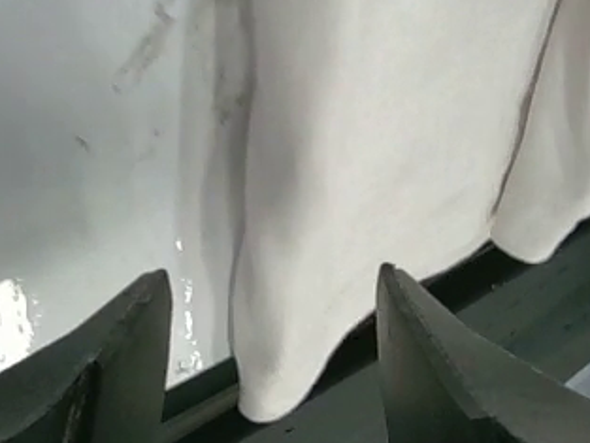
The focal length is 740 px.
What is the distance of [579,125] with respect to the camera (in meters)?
0.25

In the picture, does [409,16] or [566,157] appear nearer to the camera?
[409,16]

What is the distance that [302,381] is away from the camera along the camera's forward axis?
211 mm

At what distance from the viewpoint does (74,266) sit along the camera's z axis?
0.16m

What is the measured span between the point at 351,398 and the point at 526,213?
0.300 ft

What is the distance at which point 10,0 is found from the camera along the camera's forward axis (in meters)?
0.12

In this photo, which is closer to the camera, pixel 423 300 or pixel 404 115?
pixel 423 300

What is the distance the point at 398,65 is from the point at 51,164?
0.299 feet

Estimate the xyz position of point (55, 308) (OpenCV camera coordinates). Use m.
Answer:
(-0.053, 0.019, 0.163)

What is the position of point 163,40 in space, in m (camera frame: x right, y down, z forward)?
(-0.027, -0.037, 0.150)

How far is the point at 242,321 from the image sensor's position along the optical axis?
0.640 feet

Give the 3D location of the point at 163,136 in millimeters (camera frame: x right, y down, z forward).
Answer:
(-29, -19, 161)

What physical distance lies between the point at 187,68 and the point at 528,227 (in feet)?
0.52

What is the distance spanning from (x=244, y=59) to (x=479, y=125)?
9.3cm

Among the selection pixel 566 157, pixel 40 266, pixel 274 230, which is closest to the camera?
pixel 40 266

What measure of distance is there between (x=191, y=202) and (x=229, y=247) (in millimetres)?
22

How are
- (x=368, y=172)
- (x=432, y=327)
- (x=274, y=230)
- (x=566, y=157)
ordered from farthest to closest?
(x=566, y=157) > (x=368, y=172) > (x=274, y=230) > (x=432, y=327)

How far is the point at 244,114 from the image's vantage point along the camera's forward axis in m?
0.17

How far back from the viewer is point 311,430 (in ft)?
0.86

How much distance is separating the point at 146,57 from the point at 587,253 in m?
0.28

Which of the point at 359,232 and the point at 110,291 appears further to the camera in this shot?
the point at 359,232

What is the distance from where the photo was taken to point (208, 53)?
159mm

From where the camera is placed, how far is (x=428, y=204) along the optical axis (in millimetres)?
229
